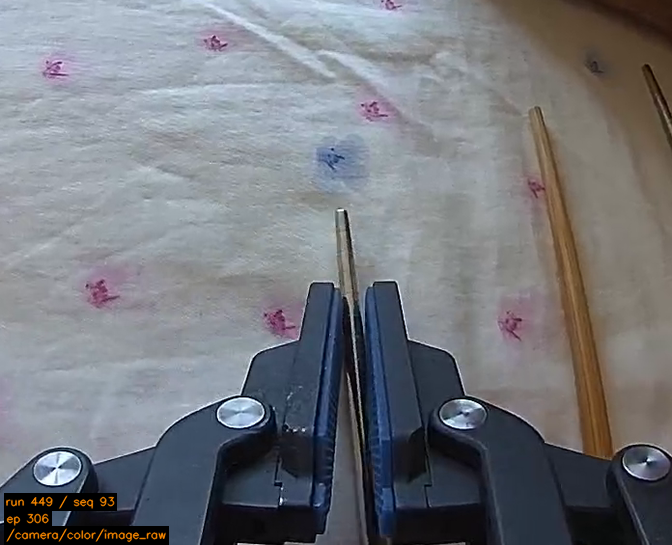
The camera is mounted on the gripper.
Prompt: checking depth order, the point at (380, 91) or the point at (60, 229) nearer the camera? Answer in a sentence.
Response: Between the point at (380, 91) and the point at (60, 229), the one closer to the camera is the point at (60, 229).

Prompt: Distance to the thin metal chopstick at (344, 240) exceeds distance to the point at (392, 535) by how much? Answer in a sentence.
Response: Relative to the camera, the thin metal chopstick at (344, 240) is deeper than the point at (392, 535) by 6 cm.

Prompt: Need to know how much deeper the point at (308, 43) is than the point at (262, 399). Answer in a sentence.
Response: The range offset of the point at (308, 43) beyond the point at (262, 399) is 7 cm.

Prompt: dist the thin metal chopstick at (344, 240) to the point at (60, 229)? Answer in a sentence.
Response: The Euclidean distance from the thin metal chopstick at (344, 240) to the point at (60, 229) measures 7 cm.

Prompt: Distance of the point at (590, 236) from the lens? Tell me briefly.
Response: The camera depth at the point at (590, 236) is 16 cm.

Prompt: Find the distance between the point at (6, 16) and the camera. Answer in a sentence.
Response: The photo places the point at (6, 16) at a depth of 14 cm.

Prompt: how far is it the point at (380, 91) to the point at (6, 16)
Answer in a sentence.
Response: Going straight from the point at (380, 91) to the point at (6, 16) covers 11 cm.

